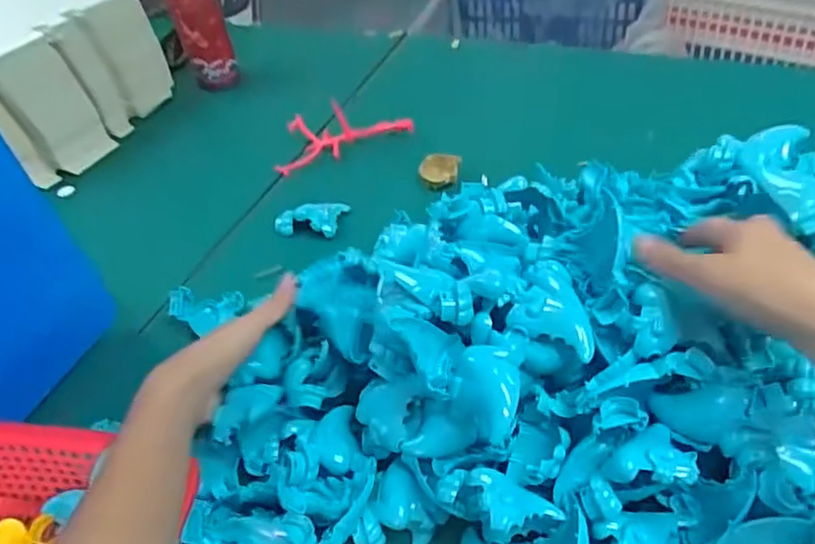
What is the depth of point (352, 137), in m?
0.768
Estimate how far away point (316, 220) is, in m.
0.677
